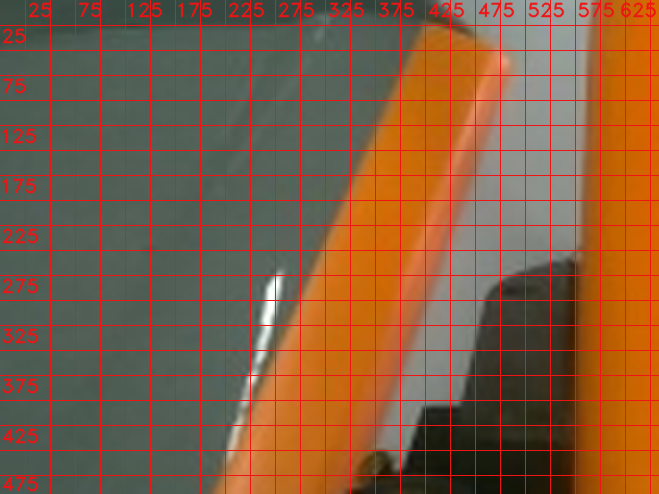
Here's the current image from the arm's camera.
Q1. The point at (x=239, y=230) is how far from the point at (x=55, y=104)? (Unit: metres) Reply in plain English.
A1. A string stretched from the point at (x=55, y=104) to the point at (x=239, y=230) would measure 0.046 m.

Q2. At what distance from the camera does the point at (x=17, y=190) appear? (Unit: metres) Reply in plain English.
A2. From the viewpoint of this photo, the point at (x=17, y=190) is 0.195 m away.

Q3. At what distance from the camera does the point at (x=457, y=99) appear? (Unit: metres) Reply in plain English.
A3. The camera is separated from the point at (x=457, y=99) by 0.184 m.

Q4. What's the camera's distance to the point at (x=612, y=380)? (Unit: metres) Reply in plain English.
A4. Along the camera's viewing axis, the point at (x=612, y=380) is 0.078 m out.

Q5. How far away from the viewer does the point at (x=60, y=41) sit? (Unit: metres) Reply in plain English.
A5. The distance from the camera to the point at (x=60, y=41) is 0.212 m.

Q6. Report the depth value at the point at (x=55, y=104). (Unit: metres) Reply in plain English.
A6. Seen from the camera, the point at (x=55, y=104) lies at a depth of 0.205 m.

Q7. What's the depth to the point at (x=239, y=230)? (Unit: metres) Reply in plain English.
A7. The point at (x=239, y=230) appears at a camera distance of 0.182 m.

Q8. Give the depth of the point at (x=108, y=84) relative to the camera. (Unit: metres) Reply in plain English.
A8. Relative to the camera, the point at (x=108, y=84) sits at a depth of 0.206 m.

